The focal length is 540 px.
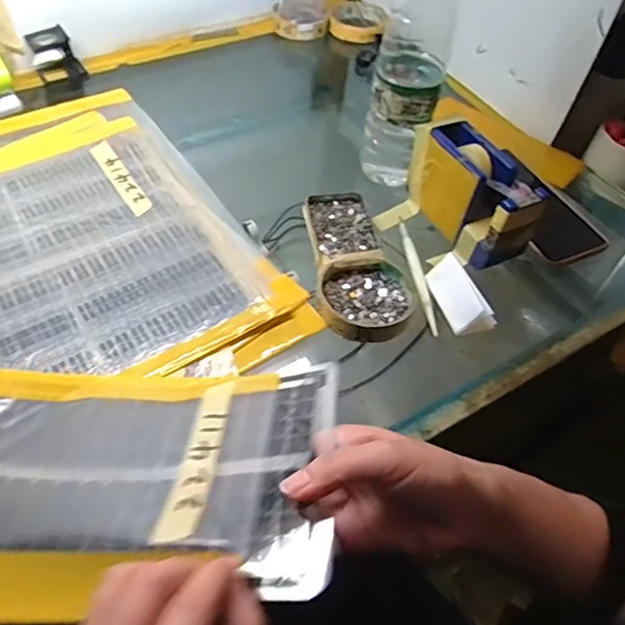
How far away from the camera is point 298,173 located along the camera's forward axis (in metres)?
1.019

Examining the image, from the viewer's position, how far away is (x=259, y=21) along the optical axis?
2.604ft

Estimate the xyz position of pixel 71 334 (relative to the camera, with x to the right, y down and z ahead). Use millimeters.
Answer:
(-196, 18, 432)

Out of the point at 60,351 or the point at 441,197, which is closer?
the point at 60,351

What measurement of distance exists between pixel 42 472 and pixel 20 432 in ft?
0.137

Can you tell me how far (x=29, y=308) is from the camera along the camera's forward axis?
446mm

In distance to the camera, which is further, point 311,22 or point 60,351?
point 311,22

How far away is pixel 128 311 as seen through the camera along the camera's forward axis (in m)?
0.451

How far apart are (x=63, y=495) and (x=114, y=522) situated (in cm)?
4.9

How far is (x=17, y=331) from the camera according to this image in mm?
432

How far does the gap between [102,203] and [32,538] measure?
334 millimetres

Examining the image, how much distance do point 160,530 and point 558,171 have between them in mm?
595

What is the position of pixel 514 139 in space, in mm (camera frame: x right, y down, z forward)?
(248, -212, 680)

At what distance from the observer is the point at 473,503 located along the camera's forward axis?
0.300 m

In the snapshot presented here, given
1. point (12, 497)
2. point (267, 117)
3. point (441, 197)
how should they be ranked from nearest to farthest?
point (12, 497) < point (441, 197) < point (267, 117)

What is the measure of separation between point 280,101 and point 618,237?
60.5 centimetres

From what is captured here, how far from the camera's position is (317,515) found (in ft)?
1.044

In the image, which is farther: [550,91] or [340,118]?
[340,118]

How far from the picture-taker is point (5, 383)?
39.6 cm

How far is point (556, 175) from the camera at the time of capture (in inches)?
25.89

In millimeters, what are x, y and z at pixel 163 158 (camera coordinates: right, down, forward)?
(-162, -168, 587)

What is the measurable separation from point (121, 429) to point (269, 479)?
122 mm

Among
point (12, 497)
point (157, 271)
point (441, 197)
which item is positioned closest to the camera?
point (12, 497)
